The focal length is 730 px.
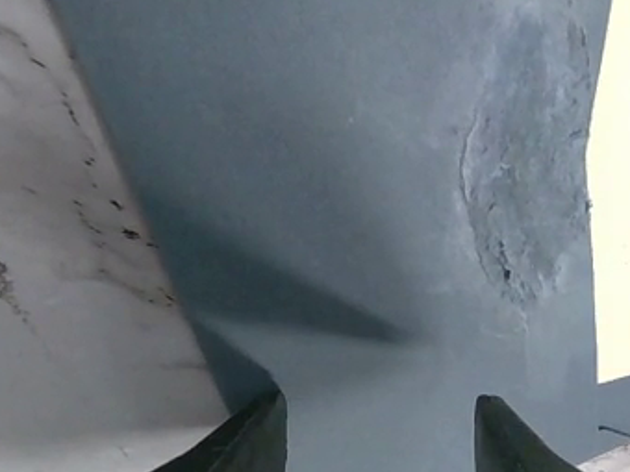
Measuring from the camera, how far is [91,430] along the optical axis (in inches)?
5.47

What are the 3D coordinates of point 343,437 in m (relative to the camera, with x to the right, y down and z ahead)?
(0.007, 0.046, 0.164)

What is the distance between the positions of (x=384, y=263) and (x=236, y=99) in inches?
1.76

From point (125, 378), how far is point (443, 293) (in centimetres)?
6.5

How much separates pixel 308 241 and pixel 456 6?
0.047m

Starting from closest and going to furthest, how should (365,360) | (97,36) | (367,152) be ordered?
(97,36), (367,152), (365,360)

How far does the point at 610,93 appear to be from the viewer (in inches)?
5.44

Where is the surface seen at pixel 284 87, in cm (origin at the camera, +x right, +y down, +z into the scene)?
(-0.4, -2.3, 11.9)

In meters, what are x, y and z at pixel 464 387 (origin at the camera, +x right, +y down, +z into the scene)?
(0.036, 0.037, 0.170)

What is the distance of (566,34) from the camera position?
0.131m

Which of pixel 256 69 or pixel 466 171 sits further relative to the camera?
pixel 466 171

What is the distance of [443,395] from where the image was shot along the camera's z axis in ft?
0.554

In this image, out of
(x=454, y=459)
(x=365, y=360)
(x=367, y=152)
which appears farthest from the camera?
(x=454, y=459)

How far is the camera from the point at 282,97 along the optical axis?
0.120 m

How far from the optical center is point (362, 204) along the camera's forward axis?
0.440 ft

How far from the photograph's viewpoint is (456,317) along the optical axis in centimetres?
15.7

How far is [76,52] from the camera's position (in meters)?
0.107

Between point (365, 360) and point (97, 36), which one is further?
point (365, 360)

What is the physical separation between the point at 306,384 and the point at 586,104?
0.080 metres

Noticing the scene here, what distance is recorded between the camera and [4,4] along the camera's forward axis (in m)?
0.101

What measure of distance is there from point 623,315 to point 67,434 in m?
0.127

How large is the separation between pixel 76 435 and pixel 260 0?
8.4cm

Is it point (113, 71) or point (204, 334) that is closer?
point (113, 71)
